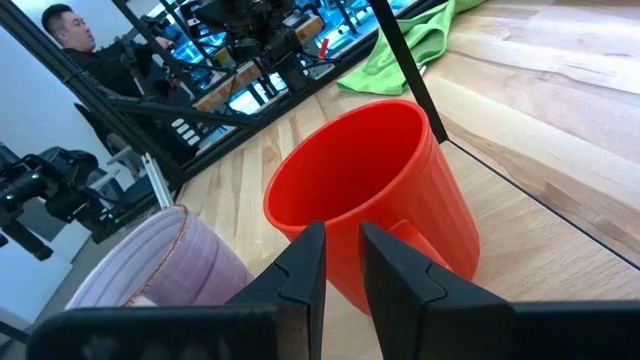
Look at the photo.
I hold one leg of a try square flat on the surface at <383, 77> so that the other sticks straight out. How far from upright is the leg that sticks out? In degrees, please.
8
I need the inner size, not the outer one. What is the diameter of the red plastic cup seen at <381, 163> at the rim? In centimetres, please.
8
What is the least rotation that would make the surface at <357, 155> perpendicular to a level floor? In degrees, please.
10
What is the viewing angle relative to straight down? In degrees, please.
62
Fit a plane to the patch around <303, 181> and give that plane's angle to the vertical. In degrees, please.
7
